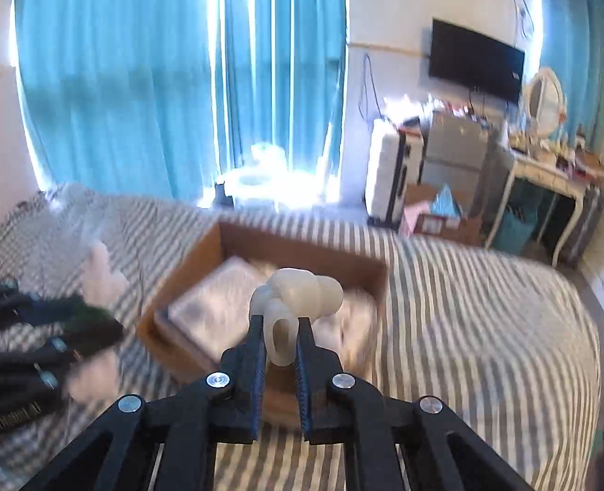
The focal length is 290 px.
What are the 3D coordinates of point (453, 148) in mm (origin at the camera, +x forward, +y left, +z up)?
(1473, -905, 570)

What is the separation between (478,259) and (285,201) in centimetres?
170.1

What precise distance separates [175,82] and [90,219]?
123.5 centimetres

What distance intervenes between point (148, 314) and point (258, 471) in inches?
7.86

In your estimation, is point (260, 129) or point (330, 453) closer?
point (330, 453)

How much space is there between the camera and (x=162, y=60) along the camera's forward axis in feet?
3.91

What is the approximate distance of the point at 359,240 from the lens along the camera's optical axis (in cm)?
51.0

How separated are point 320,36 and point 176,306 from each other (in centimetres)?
207.0

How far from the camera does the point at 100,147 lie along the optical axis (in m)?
0.99

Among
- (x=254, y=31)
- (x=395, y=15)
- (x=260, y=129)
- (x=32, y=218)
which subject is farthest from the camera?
(x=260, y=129)

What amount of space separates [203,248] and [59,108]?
1.05m

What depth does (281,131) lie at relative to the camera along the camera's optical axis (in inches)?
81.62

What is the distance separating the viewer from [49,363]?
8.5 centimetres

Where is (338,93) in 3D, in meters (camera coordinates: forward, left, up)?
(1.853, -0.277, 1.085)

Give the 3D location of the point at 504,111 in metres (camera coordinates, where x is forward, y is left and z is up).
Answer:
(1.509, -1.465, 0.949)

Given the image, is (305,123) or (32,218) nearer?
(32,218)

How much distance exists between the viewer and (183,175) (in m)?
1.70

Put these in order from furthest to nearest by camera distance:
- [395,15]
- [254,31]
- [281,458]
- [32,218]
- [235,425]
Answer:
[254,31]
[395,15]
[32,218]
[281,458]
[235,425]

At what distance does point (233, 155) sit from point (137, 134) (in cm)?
105.9

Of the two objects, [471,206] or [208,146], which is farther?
[208,146]

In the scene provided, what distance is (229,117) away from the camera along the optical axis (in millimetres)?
2028

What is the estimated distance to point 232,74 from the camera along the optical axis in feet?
6.04

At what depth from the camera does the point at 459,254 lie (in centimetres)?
49.2
